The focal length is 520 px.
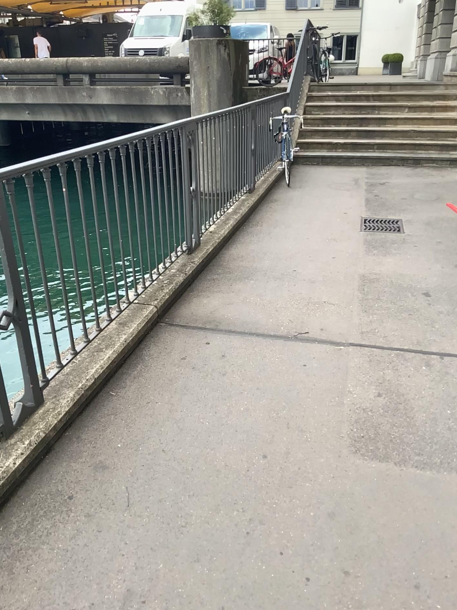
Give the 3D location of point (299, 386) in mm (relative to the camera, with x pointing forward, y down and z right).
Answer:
(2633, 416, 363)

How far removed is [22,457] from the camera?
2017 mm

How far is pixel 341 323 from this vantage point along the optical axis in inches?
129

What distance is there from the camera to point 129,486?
6.58 feet

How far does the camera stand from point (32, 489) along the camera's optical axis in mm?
1991

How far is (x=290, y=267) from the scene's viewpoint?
4170mm

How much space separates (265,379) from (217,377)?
0.26 metres

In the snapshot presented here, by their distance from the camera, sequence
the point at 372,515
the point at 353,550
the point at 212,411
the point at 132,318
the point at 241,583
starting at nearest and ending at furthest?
the point at 241,583 → the point at 353,550 → the point at 372,515 → the point at 212,411 → the point at 132,318

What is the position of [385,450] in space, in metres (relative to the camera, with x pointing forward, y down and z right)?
(2.19, 0.61, 0.66)

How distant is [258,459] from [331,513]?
37 centimetres

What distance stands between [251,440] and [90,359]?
3.01 feet

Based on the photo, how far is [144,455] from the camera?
7.10ft

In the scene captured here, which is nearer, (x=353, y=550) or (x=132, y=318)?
(x=353, y=550)

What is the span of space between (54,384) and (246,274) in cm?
199

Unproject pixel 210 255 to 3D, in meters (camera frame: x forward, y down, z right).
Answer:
(4.52, -0.43, -0.16)

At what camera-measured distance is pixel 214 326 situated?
326 centimetres

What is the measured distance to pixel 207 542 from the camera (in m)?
1.77

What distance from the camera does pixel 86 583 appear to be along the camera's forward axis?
1.62 m

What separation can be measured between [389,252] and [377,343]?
167 cm

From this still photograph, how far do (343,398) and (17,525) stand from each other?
152 centimetres

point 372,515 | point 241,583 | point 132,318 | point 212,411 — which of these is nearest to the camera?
point 241,583

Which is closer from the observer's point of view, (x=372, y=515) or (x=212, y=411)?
(x=372, y=515)
